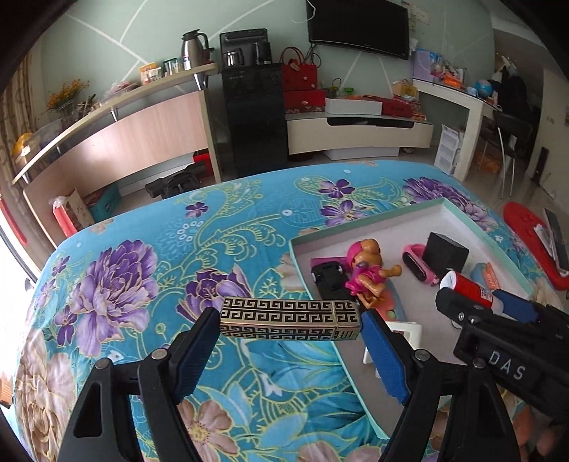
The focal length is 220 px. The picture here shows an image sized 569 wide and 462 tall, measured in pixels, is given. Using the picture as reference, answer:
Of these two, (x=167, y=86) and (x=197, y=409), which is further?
(x=167, y=86)

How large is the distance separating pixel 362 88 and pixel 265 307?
1940mm

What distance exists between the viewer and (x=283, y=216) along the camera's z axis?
1.074ft

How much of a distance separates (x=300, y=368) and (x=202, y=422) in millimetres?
108

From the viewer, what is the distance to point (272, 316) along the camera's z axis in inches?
4.34

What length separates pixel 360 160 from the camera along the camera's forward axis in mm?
1459

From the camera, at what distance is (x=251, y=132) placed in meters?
1.093

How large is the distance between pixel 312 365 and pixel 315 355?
11mm

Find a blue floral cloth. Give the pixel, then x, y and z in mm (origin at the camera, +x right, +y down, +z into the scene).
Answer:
(142,270), at (-217, 29, 270)

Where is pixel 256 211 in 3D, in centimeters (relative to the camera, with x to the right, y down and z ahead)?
(-5.0, -6.1, 33.7)

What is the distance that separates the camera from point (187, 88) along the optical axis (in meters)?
1.057

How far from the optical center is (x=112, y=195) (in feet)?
4.008

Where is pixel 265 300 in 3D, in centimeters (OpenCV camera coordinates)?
(-1.3, 2.7, 11.7)

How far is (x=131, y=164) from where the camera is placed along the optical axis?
1098 millimetres

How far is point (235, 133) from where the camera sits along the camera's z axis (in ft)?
3.528

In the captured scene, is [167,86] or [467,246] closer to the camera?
[467,246]

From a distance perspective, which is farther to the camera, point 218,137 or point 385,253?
point 218,137

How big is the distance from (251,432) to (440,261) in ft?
0.824

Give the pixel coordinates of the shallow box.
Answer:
(295, 255)
